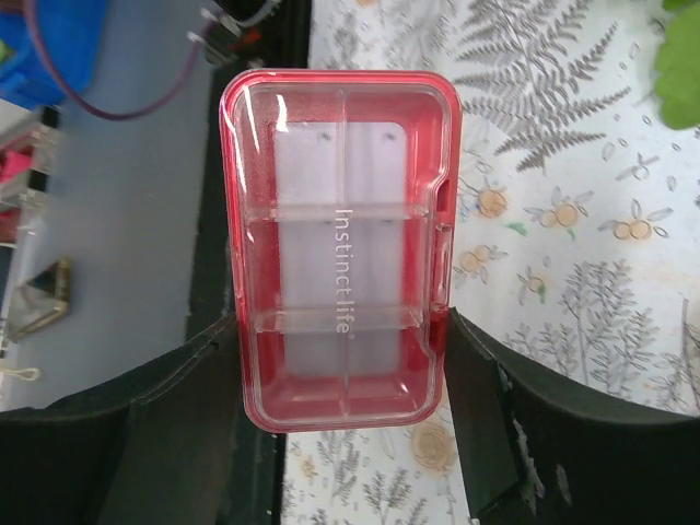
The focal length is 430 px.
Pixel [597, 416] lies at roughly 2.5 in from the camera.
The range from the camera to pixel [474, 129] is 11.2 in.
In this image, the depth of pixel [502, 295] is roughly 10.0 in.
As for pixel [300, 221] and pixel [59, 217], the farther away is pixel [59, 217].
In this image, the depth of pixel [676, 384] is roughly 7.9 in.
